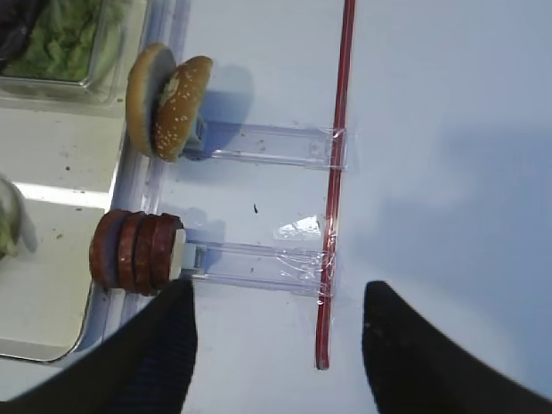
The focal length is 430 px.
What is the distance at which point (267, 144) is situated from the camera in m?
0.40

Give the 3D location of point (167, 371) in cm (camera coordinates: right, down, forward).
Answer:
(-2.3, 3.6, 9.6)

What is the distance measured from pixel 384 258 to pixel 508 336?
0.377 ft

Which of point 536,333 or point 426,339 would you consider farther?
point 536,333

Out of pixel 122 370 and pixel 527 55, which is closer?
pixel 122 370

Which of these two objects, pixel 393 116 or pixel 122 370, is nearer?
pixel 122 370

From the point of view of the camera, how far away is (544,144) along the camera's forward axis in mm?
386

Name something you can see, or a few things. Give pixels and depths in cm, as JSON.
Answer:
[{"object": "patties", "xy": [136, 252], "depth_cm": 33.0}]

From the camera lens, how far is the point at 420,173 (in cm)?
38.9

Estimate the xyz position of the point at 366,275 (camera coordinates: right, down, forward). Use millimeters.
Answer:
(78, 59, 375)

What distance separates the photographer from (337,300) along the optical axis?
1.222ft

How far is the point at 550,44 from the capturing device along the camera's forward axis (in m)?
0.40

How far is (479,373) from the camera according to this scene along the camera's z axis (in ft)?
0.25

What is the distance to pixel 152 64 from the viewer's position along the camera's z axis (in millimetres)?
326

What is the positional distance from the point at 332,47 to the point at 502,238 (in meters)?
0.23

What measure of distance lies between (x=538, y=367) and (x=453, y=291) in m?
0.08

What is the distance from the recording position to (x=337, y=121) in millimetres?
403

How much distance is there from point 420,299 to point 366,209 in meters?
0.09
